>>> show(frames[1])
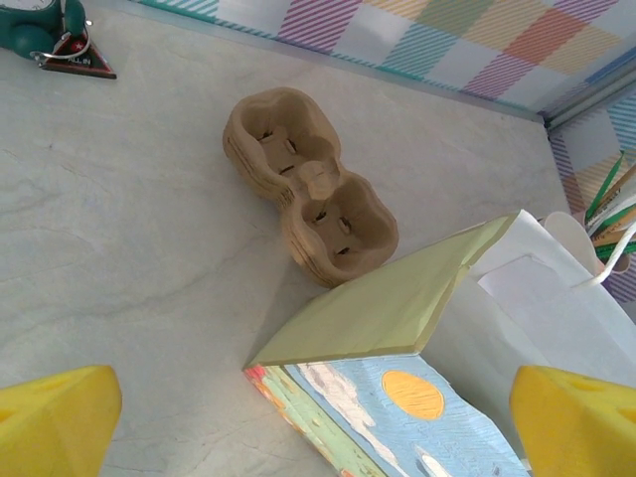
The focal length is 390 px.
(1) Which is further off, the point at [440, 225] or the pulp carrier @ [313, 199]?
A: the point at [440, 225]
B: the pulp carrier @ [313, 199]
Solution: A: the point at [440, 225]
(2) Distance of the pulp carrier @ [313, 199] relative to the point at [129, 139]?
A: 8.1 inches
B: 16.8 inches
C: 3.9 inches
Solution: A: 8.1 inches
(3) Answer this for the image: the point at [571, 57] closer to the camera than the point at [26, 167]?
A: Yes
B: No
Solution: B: No
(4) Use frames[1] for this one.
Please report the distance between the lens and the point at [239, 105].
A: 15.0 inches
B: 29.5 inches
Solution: A: 15.0 inches
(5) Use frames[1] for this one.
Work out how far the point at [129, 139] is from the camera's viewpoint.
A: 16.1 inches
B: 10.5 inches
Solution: A: 16.1 inches
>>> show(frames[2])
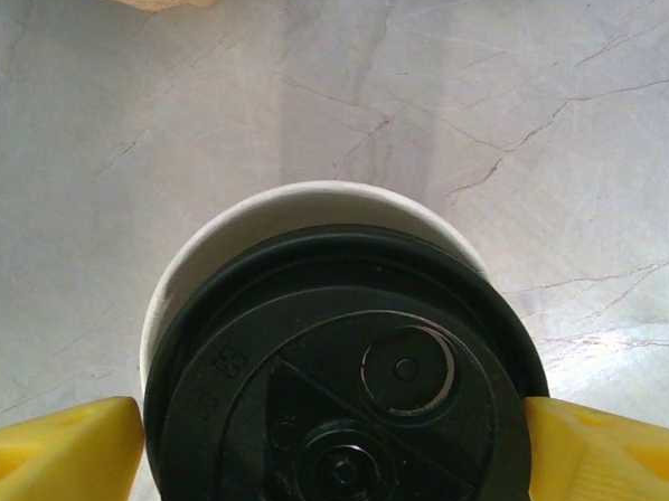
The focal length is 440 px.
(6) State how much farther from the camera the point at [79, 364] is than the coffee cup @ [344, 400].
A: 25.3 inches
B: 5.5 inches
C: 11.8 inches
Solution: B: 5.5 inches
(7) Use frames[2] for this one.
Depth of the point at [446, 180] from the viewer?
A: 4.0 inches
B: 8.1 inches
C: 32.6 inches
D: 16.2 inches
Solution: B: 8.1 inches
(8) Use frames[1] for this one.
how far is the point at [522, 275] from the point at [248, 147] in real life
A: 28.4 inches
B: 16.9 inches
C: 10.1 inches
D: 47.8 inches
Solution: C: 10.1 inches
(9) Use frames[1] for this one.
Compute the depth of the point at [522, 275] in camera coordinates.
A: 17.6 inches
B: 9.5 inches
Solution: B: 9.5 inches
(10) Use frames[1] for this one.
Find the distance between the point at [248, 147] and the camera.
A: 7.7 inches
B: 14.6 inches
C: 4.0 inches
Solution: B: 14.6 inches
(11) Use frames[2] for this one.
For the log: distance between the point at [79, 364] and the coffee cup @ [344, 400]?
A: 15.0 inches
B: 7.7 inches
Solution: B: 7.7 inches
